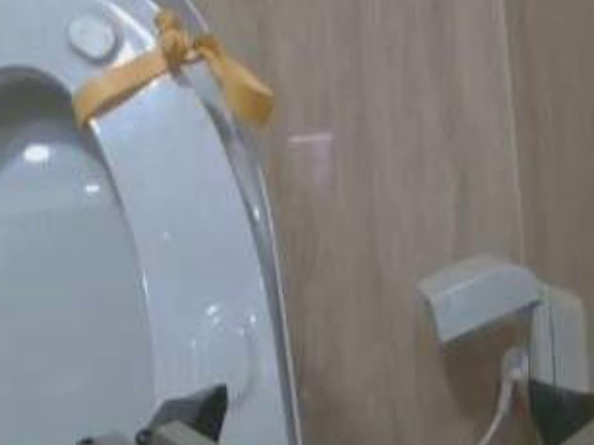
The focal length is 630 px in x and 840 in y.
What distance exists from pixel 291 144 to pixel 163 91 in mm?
308

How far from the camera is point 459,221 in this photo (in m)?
0.736

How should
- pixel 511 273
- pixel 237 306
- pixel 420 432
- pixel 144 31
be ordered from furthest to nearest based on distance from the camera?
pixel 420 432
pixel 511 273
pixel 144 31
pixel 237 306

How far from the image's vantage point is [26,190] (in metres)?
0.488

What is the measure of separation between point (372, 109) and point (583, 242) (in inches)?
10.63

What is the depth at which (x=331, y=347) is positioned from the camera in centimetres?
73.3

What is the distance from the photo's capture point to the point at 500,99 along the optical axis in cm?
74.4

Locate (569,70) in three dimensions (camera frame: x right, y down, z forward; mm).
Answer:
(310, -129, 680)

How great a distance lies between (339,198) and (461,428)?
24.8cm

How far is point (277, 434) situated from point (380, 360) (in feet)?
1.189

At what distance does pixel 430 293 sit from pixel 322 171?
171mm

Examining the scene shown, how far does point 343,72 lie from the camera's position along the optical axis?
751mm

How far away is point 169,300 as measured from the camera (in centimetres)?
41.5

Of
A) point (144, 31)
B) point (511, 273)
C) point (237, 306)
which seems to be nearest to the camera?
point (237, 306)

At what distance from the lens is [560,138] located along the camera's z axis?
71.4cm

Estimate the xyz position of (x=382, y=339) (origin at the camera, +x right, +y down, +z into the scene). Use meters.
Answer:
(0.101, 0.102, 0.730)

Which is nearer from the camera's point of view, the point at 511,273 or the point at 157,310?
the point at 157,310

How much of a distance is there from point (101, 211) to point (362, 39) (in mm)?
386

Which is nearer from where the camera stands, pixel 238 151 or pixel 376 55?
pixel 238 151

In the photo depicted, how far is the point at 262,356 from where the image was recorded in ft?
1.297

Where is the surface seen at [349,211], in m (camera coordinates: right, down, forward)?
(0.064, -0.010, 0.741)

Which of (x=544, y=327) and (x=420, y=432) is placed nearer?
(x=544, y=327)

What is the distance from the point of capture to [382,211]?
0.740m
